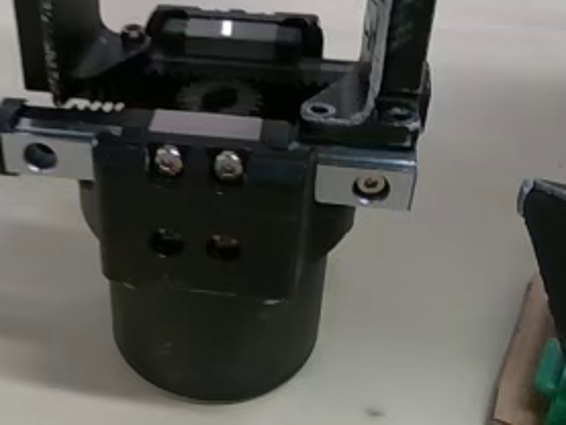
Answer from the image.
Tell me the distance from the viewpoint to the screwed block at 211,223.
13 cm
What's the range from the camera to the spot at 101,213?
13 cm
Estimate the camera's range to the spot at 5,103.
14 cm
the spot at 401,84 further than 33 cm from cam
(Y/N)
N
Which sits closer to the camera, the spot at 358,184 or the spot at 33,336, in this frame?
the spot at 358,184
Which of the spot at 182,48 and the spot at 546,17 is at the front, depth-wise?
the spot at 182,48
